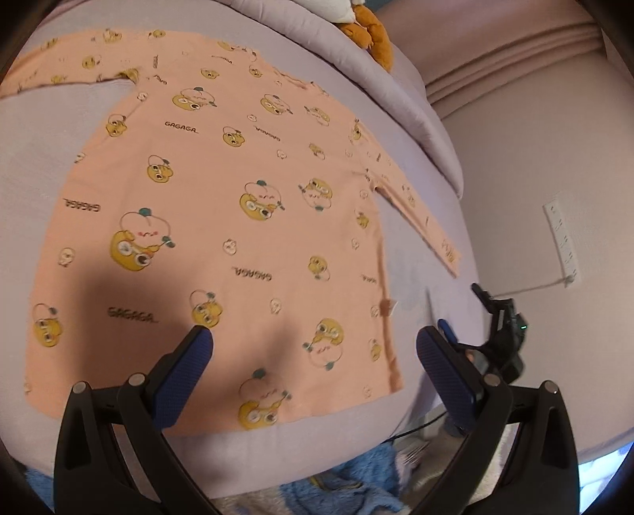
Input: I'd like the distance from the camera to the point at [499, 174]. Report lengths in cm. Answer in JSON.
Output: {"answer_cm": 96.3}
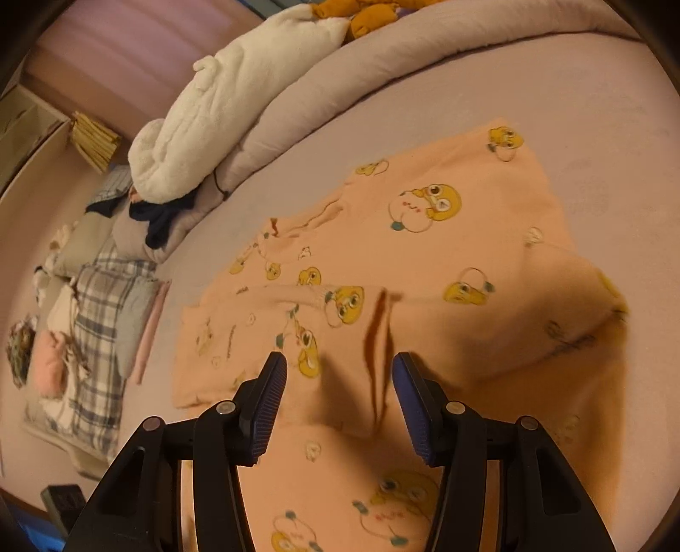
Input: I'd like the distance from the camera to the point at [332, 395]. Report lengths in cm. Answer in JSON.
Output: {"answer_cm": 13.5}
